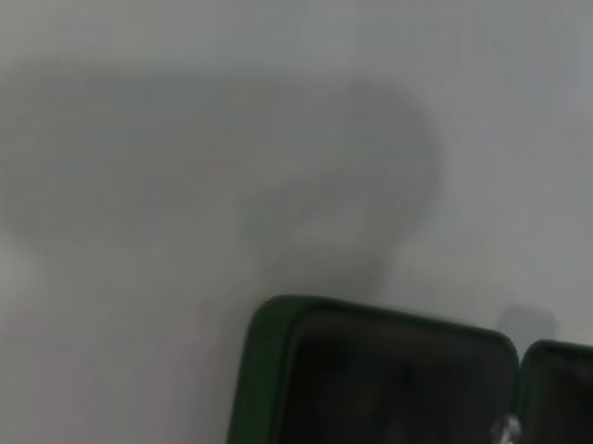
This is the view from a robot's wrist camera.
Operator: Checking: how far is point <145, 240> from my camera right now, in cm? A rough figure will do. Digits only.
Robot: 21
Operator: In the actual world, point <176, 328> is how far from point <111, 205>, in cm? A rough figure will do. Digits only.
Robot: 3
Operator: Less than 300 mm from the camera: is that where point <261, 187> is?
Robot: yes
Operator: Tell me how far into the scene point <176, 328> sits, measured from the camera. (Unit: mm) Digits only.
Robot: 207
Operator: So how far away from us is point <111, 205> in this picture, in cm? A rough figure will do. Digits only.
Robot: 20
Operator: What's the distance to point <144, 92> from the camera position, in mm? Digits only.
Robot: 206
